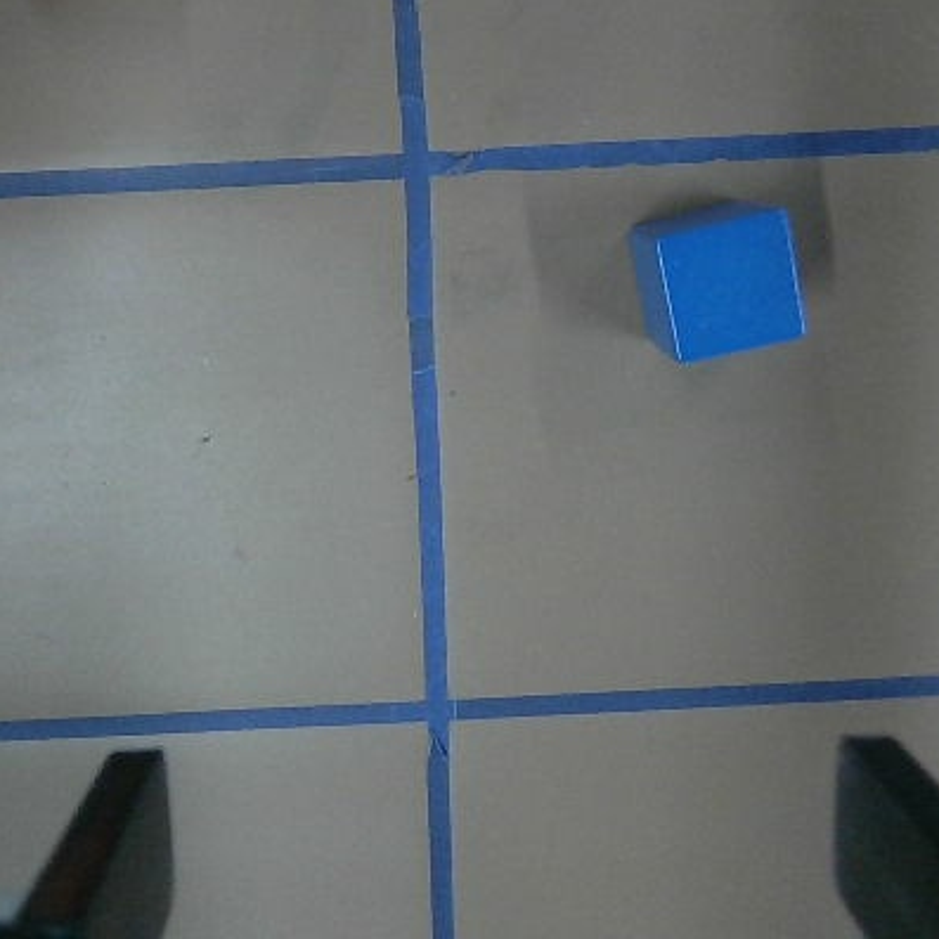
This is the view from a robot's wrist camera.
Operator here: in the gripper camera, should I jog up or down to aim at the blue block seen at column 717, row 270?
Answer:
up
How far do I shift left or right to line up with the blue block seen at column 717, row 270? I need it in inches.
Answer:
3.9 in right
fingertips to the blue block seen at column 717, row 270, forward component along the tool axis only? I need it in inches.
Answer:
9.9 in
